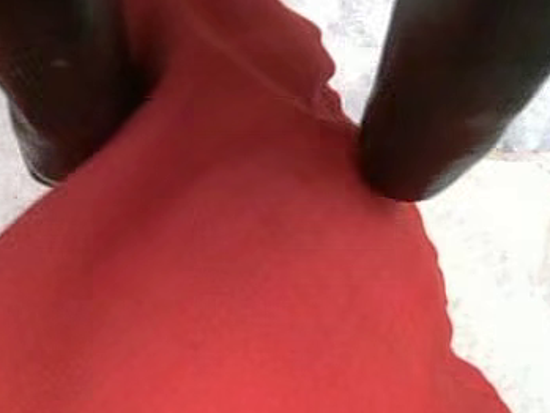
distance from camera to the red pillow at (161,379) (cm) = 6
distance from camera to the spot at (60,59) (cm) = 6
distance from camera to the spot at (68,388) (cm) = 6
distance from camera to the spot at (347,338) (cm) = 7
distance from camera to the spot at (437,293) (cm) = 9
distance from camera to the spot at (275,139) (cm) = 8
